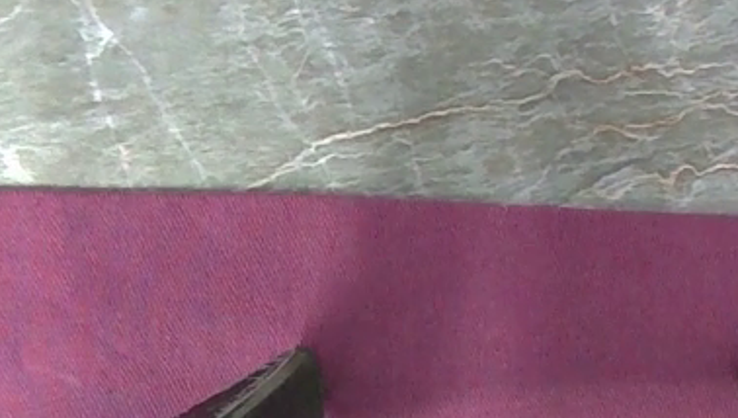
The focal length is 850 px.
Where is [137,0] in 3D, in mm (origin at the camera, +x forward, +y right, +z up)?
(152, -37, 34)

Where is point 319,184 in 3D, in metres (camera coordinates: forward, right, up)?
(0.153, -0.008, 0.004)

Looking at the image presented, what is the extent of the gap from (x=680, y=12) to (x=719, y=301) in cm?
5.3

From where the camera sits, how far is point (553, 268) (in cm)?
15.1

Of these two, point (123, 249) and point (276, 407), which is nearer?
point (276, 407)

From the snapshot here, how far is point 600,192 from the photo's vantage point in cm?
14.8

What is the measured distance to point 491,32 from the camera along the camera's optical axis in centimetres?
14.7

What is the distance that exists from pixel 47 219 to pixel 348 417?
62 mm

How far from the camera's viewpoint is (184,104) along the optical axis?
0.15 m

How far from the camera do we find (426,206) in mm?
152

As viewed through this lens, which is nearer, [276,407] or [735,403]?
[276,407]

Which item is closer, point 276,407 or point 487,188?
point 276,407

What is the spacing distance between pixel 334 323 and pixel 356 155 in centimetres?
3.0

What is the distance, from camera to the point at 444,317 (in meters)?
0.15

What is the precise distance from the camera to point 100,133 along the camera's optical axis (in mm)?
155

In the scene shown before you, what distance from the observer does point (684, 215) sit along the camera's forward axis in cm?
14.7

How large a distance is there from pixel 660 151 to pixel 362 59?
0.180 ft

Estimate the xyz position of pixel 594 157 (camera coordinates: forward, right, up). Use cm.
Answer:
(14.8, 4.0, 0.9)

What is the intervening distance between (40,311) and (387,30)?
7.8 centimetres

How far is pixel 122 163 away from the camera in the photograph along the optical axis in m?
0.16
